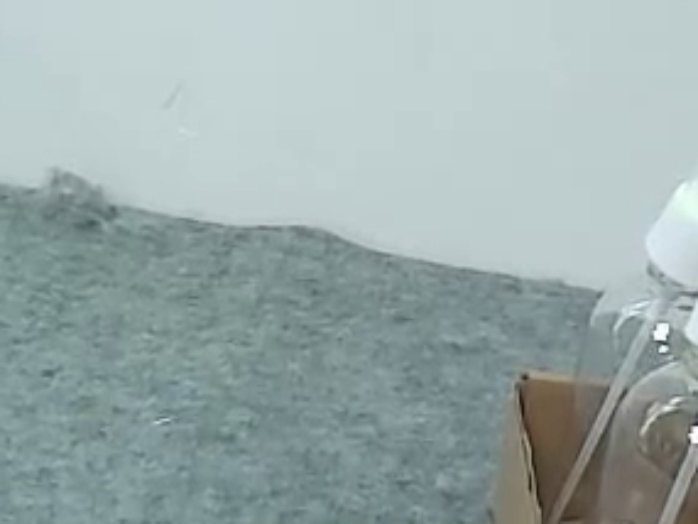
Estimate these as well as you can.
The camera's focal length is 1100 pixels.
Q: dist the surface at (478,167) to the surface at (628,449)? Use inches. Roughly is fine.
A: 10 inches
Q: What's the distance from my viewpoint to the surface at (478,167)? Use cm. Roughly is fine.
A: 47 centimeters
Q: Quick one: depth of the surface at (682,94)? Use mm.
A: 435 millimeters
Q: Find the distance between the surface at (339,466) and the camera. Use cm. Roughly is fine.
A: 35 centimeters
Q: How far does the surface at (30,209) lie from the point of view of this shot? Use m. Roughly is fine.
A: 0.49 meters
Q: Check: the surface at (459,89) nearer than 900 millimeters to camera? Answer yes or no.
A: Yes
